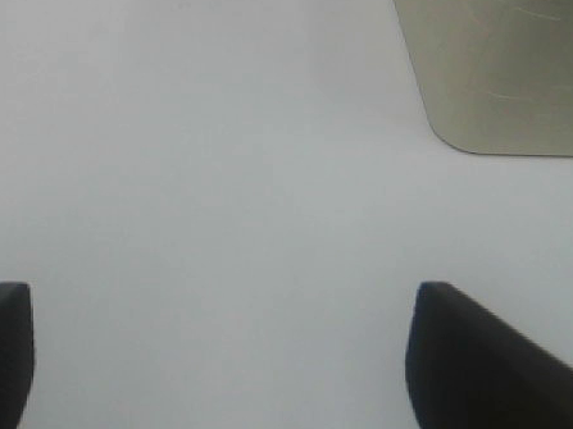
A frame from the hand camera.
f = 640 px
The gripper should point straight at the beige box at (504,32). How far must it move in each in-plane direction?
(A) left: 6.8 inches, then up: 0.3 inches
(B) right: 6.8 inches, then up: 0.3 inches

B

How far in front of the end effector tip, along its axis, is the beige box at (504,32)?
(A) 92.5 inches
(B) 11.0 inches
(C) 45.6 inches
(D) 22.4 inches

B

